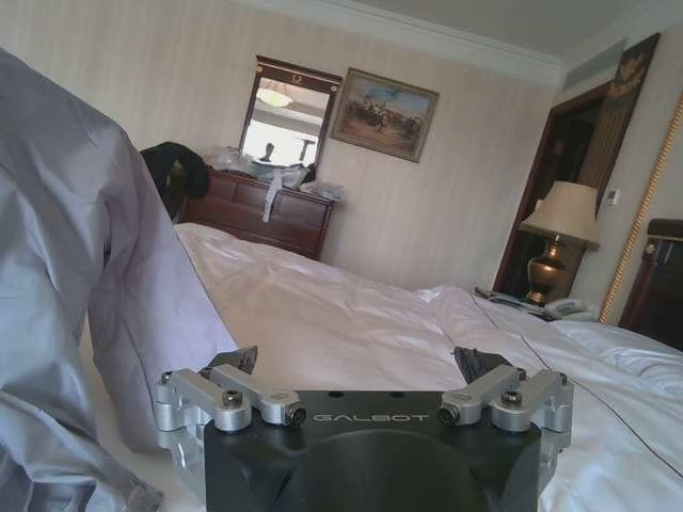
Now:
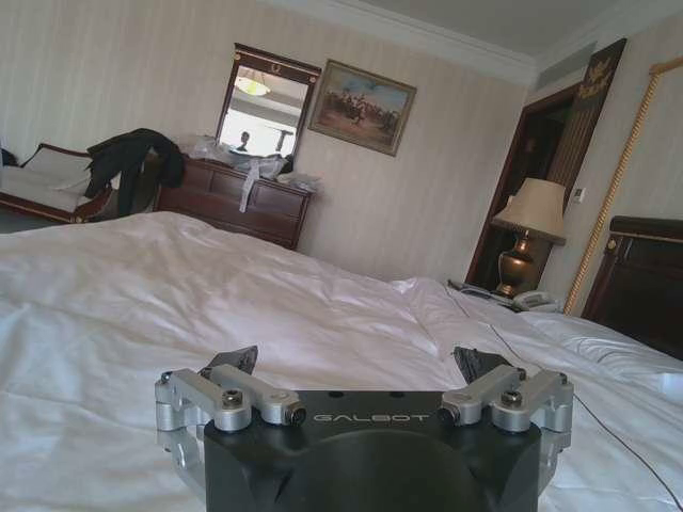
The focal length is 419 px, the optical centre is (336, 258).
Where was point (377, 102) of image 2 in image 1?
[399, 109]
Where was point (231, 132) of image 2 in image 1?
[253, 143]
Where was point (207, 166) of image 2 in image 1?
[231, 178]
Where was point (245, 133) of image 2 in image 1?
[270, 144]
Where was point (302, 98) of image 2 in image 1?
[324, 107]
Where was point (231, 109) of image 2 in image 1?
[253, 120]
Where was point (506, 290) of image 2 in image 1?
[536, 298]
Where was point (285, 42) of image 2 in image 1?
[306, 52]
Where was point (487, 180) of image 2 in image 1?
[513, 185]
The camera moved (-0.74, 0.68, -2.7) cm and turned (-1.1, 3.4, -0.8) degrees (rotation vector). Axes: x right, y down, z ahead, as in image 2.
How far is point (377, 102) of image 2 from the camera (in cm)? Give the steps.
Same point in image 1: (399, 109)
Lens distortion: small
Corrected for the turn = (399, 109) rotated by (1.1, -3.4, 0.8) degrees = (376, 102)
Shift in x = 376 - 377 = -1 px, too small to triangulate
Depth ~ 363.2 cm
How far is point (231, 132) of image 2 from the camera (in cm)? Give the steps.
Same point in image 1: (253, 143)
Lens distortion: small
Corrected for the turn = (253, 143) rotated by (1.1, -3.4, 0.8) degrees = (228, 131)
Shift in x = 228 - 231 = -3 px, too small to triangulate
Depth ~ 360.5 cm
